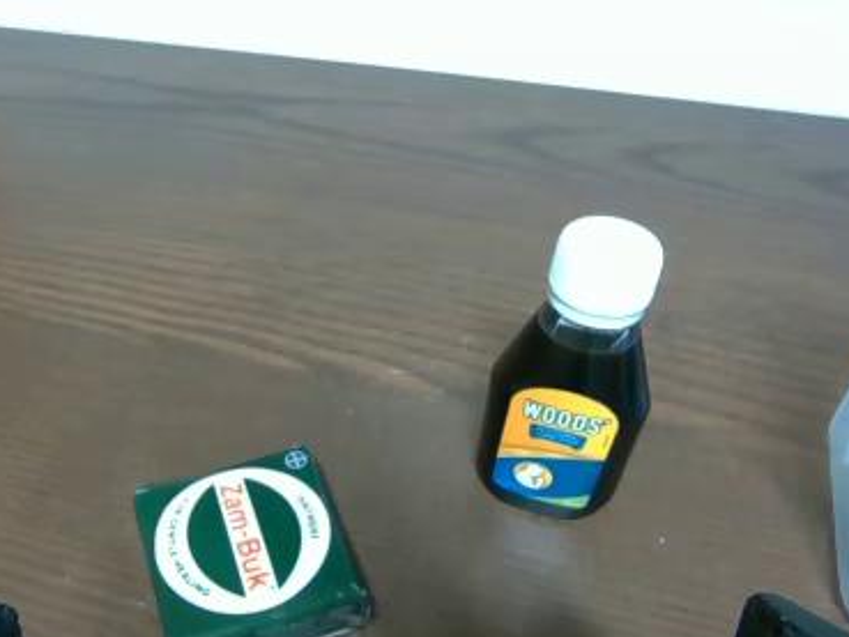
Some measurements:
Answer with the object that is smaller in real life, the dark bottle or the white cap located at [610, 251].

white cap

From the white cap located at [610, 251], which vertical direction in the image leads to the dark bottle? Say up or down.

down

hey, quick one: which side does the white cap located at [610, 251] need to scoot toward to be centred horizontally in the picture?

left

